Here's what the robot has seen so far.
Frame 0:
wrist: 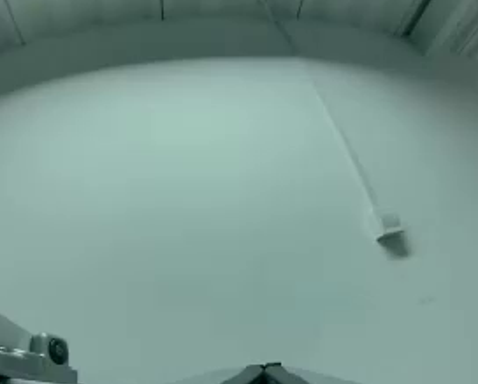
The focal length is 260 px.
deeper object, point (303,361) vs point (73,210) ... Point (73,210)
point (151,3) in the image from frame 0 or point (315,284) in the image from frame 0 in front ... Point (315,284) in the image from frame 0
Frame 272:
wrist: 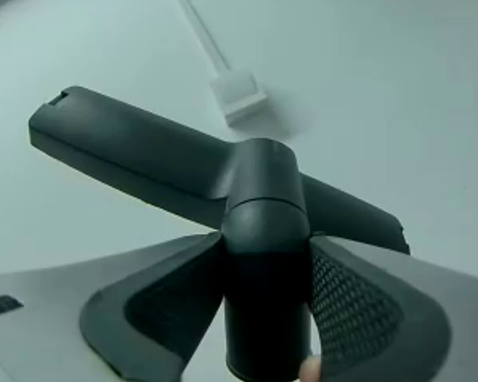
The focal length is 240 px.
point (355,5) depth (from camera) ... 18.4 in
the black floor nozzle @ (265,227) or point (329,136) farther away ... Point (329,136)
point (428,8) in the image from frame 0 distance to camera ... 49.6 in
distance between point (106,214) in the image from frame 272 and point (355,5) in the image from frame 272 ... 29.9 in
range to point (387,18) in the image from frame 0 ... 53.3 in
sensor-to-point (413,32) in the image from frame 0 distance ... 55.5 in
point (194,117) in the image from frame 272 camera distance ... 17.4 in
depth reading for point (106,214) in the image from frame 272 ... 16.7 in
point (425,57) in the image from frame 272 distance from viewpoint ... 17.2 in
